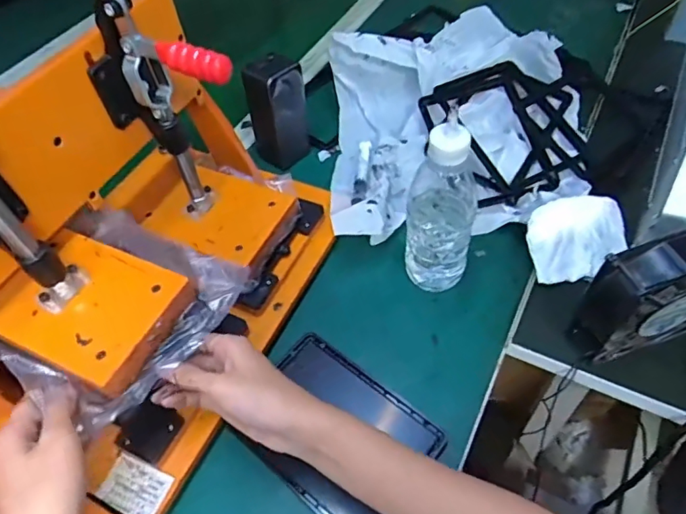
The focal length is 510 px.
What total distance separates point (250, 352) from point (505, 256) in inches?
11.93

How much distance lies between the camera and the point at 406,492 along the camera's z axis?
0.342 metres

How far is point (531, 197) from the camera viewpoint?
0.535 metres

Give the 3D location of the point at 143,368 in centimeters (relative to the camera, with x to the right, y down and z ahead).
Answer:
(-15.3, 8.6, 39.2)

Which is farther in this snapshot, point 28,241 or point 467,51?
point 467,51

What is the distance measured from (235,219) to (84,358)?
0.673ft

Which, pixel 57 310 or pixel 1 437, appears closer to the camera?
pixel 1 437

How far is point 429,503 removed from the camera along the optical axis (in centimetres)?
33.6

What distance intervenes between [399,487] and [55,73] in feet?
1.274

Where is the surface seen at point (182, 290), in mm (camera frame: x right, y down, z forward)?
(-129, 27, 410)

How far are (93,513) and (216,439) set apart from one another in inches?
4.21

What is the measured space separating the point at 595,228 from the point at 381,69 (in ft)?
1.061

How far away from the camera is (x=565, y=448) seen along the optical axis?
3.754 feet

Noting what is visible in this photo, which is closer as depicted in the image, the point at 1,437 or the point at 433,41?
the point at 1,437

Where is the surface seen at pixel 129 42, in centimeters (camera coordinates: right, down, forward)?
(-16.3, -16.4, 38.9)

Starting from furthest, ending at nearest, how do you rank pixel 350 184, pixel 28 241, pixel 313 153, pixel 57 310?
pixel 313 153
pixel 350 184
pixel 57 310
pixel 28 241

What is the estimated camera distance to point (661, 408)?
17.06 inches

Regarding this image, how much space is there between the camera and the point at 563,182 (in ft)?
1.869

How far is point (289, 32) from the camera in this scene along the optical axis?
113.5cm

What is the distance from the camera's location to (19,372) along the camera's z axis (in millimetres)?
367

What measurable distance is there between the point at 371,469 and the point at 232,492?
0.441 feet

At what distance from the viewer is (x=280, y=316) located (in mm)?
508

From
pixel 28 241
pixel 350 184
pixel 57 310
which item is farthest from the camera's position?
pixel 350 184
